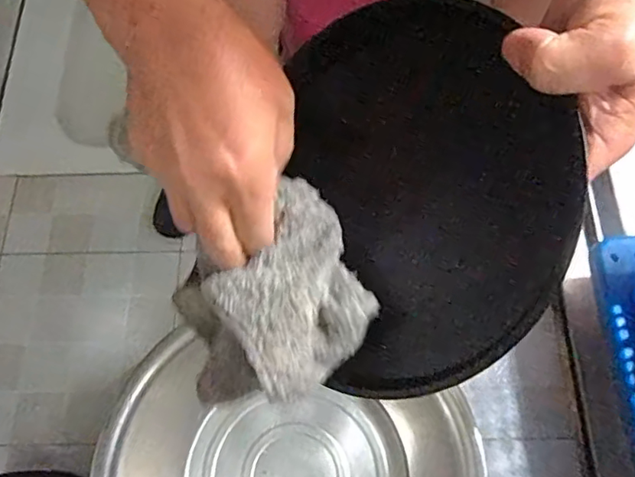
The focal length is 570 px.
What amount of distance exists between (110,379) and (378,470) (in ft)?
1.359

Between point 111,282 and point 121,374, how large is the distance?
6.17 inches

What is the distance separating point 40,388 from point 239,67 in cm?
74.1

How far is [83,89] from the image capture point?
1.158 meters

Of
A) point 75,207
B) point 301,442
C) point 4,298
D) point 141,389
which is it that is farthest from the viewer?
point 75,207

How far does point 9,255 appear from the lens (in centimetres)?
93.2

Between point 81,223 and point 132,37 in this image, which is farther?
point 81,223

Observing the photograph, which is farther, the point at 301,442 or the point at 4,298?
the point at 4,298

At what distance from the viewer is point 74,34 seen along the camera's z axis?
1143 millimetres

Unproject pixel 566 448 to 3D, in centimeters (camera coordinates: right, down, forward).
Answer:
(35.7, 30.0, 81.0)

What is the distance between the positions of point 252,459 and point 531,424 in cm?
40.0

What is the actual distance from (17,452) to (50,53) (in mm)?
761

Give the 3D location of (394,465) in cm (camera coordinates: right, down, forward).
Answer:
(10.7, 31.5, 78.5)

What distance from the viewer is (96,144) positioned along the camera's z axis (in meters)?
1.162

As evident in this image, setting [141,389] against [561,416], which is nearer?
[141,389]

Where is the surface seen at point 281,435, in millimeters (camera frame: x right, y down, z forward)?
(-52, 281, 808)

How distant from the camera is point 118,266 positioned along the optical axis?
931 millimetres

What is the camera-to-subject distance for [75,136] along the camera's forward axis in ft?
3.756

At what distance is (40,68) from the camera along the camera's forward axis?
1.130 meters

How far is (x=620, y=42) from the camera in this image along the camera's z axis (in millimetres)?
250

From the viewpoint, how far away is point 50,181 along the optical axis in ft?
3.300

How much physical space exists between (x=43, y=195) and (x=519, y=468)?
2.899ft

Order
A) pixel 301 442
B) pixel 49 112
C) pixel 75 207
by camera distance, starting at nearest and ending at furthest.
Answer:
1. pixel 301 442
2. pixel 75 207
3. pixel 49 112
